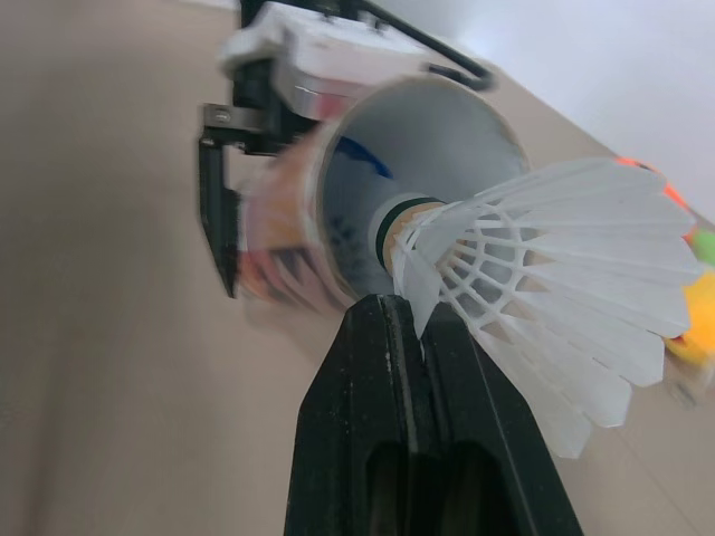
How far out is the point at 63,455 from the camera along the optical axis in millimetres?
149

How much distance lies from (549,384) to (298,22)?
0.444 ft

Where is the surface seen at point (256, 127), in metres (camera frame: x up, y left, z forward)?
(0.062, 0.045, 0.191)

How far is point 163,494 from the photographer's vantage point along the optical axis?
14.8 centimetres

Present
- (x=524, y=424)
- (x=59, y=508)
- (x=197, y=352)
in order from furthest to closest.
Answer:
(x=197, y=352) → (x=59, y=508) → (x=524, y=424)

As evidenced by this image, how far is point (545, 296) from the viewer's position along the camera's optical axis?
0.359 feet

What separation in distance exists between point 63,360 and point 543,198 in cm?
18.5

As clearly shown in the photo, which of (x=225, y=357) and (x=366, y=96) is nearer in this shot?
(x=366, y=96)

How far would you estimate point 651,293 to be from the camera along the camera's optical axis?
104 millimetres

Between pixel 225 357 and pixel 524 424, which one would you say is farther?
pixel 225 357

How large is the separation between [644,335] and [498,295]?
34 millimetres

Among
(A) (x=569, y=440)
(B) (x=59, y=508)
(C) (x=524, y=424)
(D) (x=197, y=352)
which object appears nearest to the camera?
(C) (x=524, y=424)

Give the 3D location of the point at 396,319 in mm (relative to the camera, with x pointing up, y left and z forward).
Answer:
(-9, -6, 76)

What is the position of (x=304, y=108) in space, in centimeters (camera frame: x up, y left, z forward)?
(5.2, 1.8, 14.2)

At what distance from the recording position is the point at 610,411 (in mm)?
101

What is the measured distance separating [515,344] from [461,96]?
6.5cm

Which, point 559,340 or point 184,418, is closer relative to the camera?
point 559,340

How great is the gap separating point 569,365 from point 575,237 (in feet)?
0.11

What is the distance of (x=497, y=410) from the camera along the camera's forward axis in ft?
0.20

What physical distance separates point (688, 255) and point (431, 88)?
0.07 m

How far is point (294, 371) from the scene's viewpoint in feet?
0.66

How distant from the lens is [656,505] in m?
0.20

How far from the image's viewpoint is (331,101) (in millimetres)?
141
